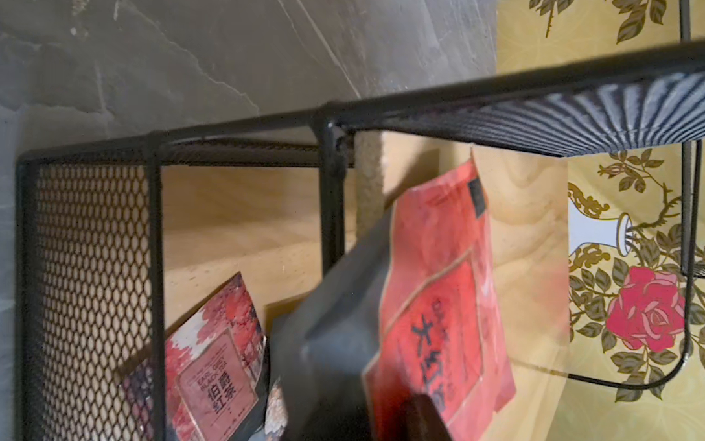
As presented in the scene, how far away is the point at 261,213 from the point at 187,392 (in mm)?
98

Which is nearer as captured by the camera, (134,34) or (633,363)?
(134,34)

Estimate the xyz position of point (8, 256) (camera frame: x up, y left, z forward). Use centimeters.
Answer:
(-1.2, 13.7, 17.7)

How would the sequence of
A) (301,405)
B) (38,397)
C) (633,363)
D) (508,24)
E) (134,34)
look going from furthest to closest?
(508,24) → (633,363) → (134,34) → (38,397) → (301,405)

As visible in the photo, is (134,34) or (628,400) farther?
(628,400)

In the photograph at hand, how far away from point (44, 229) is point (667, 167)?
80.2cm

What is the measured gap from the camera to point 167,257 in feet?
0.724

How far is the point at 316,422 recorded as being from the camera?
0.241ft

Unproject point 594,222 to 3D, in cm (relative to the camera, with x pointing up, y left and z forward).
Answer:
(0.1, -41.4, 73.8)

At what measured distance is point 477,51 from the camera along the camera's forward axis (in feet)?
2.193

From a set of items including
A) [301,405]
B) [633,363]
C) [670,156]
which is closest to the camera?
[301,405]

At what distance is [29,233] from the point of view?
0.176 metres

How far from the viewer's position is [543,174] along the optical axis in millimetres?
253

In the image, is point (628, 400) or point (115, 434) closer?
point (115, 434)

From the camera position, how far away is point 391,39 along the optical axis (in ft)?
1.401

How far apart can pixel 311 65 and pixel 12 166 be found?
205mm

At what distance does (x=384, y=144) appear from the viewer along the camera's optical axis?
0.315ft

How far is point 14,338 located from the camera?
0.182m

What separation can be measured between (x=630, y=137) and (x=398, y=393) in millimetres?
141

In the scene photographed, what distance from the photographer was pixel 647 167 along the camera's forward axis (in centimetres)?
68.8

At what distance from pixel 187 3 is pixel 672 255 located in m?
0.765

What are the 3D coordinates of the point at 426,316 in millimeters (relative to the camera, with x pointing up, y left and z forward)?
(-19, -16, 99)

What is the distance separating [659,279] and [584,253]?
0.111 m
